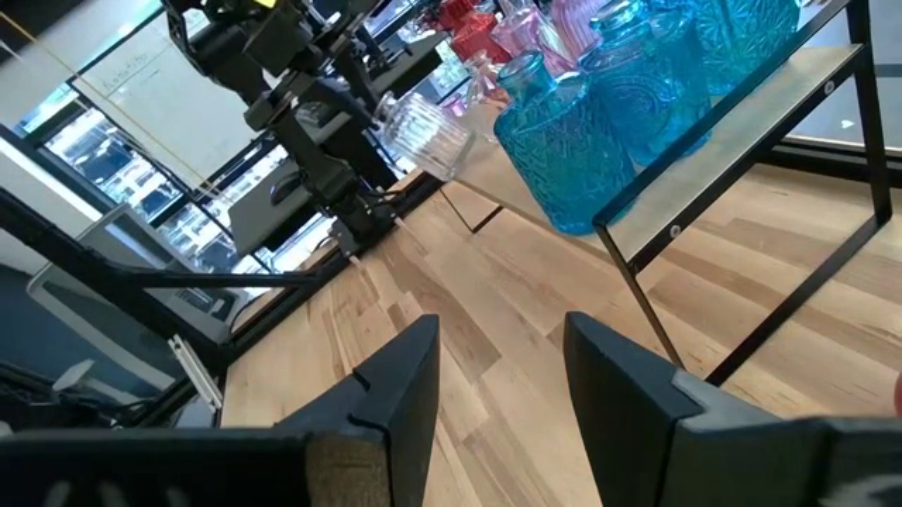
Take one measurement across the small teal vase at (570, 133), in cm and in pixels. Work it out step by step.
Physical size ≈ 5.7 cm
Opposite edges: (516, 167), (604, 113)
Size in the image = √((604 - 516)² + (167 - 113)²) = 103 px
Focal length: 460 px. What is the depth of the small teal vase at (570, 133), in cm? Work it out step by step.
Depth = focal length · physical size / size in the image = 460 · 5.7 / 103 = 25.5 cm
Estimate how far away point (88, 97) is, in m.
2.72
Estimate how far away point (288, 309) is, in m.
0.85
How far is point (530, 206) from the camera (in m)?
0.35
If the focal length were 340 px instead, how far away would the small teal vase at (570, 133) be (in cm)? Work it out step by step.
Depth = focal length · physical size / size in the image = 340 · 5.7 / 103 = 18.8 cm
